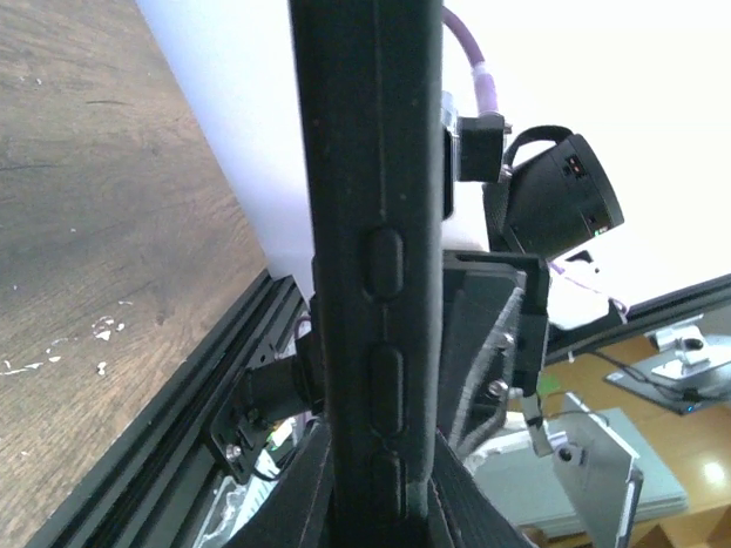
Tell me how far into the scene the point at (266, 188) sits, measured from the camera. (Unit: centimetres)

Close to 74 cm.

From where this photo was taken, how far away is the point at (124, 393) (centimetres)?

I'd say 35 cm.

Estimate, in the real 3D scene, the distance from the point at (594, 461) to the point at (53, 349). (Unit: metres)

They're about 0.84 m apart.

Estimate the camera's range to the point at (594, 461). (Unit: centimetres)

Its depth is about 80 cm.

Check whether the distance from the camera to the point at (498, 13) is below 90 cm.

Yes

